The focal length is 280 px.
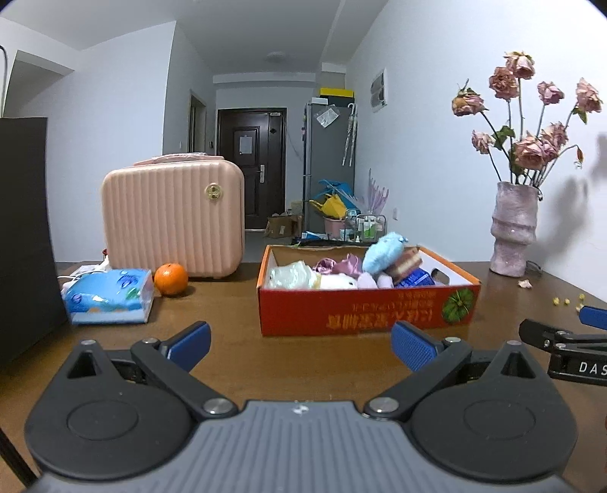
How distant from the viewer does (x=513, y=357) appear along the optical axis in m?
0.074

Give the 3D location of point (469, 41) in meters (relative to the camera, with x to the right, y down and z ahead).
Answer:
(0.753, -0.955, 0.836)

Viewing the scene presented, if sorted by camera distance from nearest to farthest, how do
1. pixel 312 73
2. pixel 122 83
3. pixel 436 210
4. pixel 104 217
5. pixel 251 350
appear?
pixel 251 350 < pixel 104 217 < pixel 436 210 < pixel 122 83 < pixel 312 73

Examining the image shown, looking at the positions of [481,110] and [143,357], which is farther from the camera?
[481,110]

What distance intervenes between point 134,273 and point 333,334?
12.66 inches

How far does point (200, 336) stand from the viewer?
0.403 feet

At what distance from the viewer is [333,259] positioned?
569mm

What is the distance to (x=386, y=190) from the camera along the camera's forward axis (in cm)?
211.3

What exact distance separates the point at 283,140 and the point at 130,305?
461.6 cm

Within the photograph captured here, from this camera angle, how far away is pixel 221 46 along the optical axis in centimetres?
280.8

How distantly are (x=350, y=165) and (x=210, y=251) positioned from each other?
2.771 metres

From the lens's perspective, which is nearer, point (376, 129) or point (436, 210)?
point (436, 210)

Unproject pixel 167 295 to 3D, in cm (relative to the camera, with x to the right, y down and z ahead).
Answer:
(-24.3, 7.5, 47.0)

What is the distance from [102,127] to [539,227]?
3450 mm

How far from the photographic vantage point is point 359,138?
2.821 metres

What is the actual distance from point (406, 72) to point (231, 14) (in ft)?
6.373

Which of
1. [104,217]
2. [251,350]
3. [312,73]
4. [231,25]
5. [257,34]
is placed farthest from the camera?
[312,73]

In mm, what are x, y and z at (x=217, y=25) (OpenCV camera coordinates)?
(-924, -2506, 2266)

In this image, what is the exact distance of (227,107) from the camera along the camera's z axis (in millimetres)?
4226

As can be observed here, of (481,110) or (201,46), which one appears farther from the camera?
(201,46)

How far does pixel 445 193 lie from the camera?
129.0cm

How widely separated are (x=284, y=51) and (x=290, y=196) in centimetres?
243.2

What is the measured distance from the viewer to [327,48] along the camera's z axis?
108.82 inches
